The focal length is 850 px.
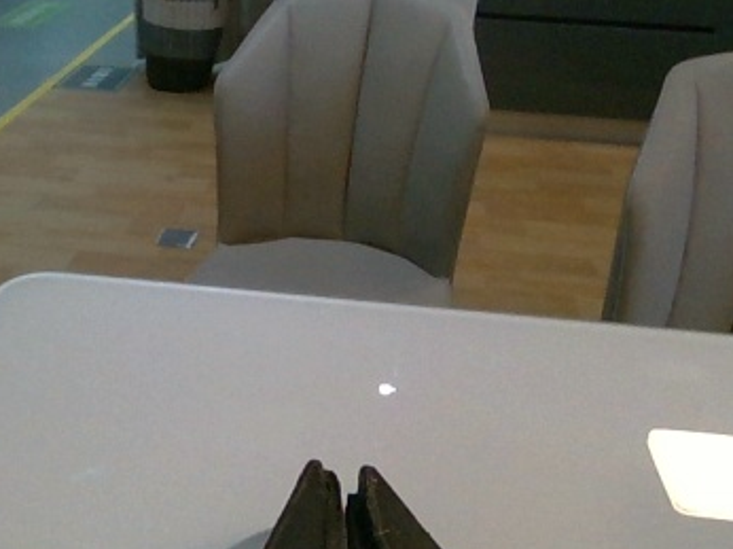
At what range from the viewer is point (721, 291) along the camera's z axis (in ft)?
4.276

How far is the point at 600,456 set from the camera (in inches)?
26.50

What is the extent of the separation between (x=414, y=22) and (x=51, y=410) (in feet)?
3.023

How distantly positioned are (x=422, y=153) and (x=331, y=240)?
0.900 feet

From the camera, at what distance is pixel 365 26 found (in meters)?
1.376

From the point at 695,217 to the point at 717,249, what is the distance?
6.3 centimetres

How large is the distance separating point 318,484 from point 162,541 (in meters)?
0.490

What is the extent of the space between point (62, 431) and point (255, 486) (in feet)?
0.532

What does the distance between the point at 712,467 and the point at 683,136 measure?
64.4 centimetres

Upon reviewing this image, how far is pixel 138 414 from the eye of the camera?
0.662 metres

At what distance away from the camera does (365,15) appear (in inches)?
53.87

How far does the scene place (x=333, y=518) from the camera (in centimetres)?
8.6

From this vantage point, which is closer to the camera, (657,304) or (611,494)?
(611,494)

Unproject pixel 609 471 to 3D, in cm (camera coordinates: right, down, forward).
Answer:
(18.2, 15.0, 65.8)

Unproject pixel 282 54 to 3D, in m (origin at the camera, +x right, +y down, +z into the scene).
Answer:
(-0.139, -0.357, 1.383)

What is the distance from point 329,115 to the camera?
1.430 m

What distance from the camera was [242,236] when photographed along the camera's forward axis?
1.530 metres

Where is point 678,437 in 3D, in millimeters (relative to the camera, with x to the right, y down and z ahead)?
(249, 132, 707)

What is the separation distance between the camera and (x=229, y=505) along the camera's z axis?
57.8cm
